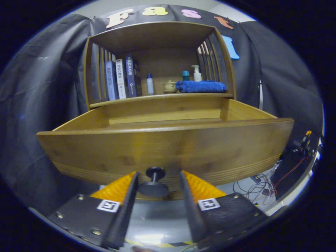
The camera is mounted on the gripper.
Operator: Tell me how far into the scene the countertop seen at [160, 96] sits, measured from the camera.
A: 65 cm
B: 36 cm
C: 20 cm
D: 11 cm
Robot: B: 36 cm
Operator: The folded blue towel seen at [200, 86] — depth?
A: 20 cm
B: 81 cm
C: 40 cm
Robot: C: 40 cm
Operator: camera distance: the wooden drawer seen at [164, 147] less than the lidded pot seen at [170, 87]?
A: No
B: Yes
Robot: B: Yes
Operator: Find the depth of the spot at [115, 174].
A: 7 cm
B: 15 cm
Robot: B: 15 cm
Operator: In this picture, how far from the camera is the spot at [126, 103]?
A: 29 cm
B: 43 cm
Robot: B: 43 cm
Operator: depth from camera for the spot at [101, 177]
A: 9 cm
B: 15 cm
Robot: B: 15 cm
Operator: How far off is the spot at [122, 105] from whoever took this picture?
A: 24 cm
B: 43 cm
Robot: B: 43 cm
